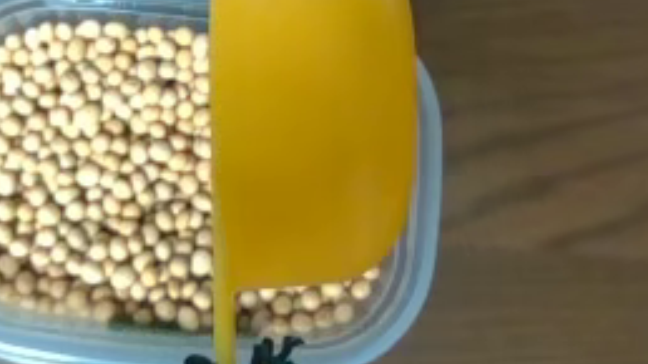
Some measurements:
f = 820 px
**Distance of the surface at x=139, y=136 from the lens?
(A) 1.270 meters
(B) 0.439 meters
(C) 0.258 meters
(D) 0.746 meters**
C

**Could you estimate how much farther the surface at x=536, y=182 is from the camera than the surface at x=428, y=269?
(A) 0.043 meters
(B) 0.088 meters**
B

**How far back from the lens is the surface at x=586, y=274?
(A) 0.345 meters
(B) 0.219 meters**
A

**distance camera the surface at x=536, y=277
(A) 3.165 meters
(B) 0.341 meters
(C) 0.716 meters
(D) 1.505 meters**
B

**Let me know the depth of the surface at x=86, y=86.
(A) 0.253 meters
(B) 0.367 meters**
A

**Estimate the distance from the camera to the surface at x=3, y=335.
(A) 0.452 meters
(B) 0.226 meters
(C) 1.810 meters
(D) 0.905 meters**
B

